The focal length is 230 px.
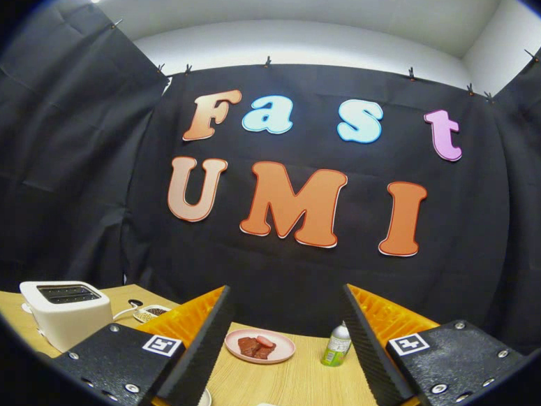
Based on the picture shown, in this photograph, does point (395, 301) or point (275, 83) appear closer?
point (395, 301)

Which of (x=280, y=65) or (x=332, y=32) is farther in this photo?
(x=332, y=32)

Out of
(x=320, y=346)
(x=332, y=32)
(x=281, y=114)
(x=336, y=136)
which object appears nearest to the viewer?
(x=320, y=346)

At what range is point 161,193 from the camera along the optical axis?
3.461 feet

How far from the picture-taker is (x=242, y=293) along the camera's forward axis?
2.650 ft

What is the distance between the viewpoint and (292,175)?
84.7 cm

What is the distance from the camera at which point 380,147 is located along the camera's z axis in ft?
2.51

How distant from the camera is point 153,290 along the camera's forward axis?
0.98m

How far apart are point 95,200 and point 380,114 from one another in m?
1.39

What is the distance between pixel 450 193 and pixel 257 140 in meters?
0.81

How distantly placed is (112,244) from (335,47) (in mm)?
1930

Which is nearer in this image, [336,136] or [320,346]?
[320,346]

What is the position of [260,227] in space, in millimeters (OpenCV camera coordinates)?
(-39, 103, 839)

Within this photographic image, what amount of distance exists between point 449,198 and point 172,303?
3.692 ft

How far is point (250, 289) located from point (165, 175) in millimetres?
750

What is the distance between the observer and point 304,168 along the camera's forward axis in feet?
2.75

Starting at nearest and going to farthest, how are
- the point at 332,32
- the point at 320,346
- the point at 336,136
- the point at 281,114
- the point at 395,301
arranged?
the point at 320,346 → the point at 395,301 → the point at 336,136 → the point at 281,114 → the point at 332,32

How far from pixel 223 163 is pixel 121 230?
0.69 m

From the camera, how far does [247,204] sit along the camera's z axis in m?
0.88

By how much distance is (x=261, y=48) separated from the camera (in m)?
1.24

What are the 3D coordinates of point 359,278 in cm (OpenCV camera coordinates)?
(29.3, 29.6, 69.3)

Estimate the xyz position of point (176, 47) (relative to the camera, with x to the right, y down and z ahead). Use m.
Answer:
(-0.896, -1.581, 1.475)

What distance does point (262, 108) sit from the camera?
96.5 cm
